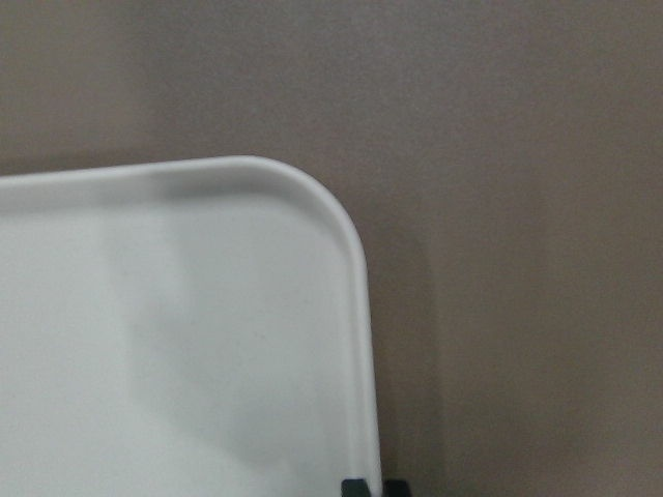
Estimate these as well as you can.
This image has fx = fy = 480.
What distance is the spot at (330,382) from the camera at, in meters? 0.150 meters.
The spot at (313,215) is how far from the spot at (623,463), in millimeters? 122 millimeters.
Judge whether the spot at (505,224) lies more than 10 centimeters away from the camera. Yes.
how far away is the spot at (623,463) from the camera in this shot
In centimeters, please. 14.7 centimeters.
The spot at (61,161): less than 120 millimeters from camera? No.
